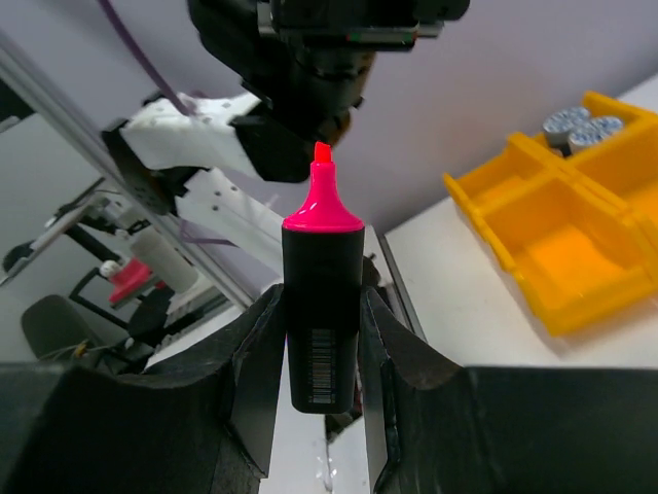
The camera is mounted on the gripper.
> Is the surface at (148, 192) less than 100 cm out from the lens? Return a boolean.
True
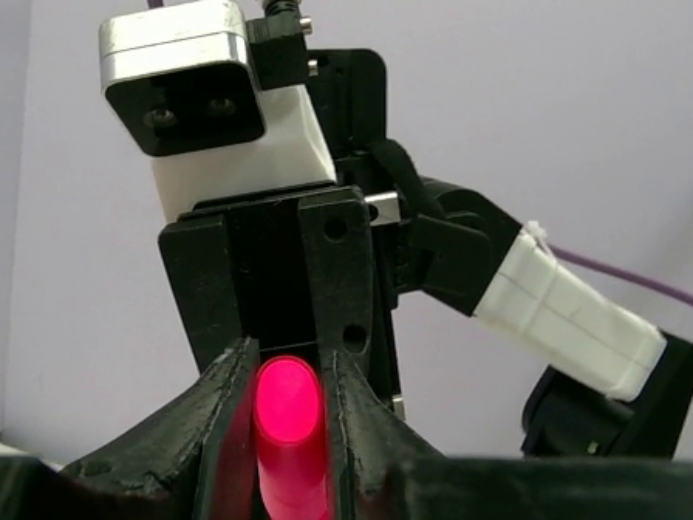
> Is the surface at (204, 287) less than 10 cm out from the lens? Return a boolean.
False
